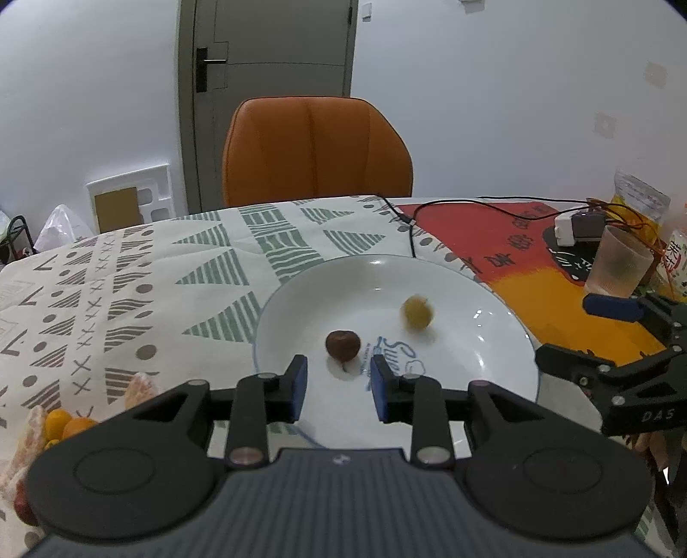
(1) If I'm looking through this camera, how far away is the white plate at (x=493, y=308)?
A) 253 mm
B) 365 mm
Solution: A) 253 mm
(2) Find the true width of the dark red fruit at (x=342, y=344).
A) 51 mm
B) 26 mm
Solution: B) 26 mm
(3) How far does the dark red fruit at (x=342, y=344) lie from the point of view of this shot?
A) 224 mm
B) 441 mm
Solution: A) 224 mm
